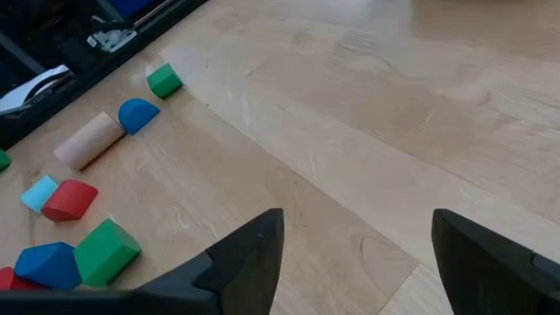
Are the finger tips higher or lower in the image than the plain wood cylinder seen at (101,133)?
The finger tips are lower in the image.

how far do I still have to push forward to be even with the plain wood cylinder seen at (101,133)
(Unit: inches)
I'd say 9.2 in.

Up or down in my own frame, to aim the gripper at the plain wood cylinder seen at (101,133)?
The gripper should go down.

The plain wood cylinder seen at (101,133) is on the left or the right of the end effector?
Pretty sure it's left.

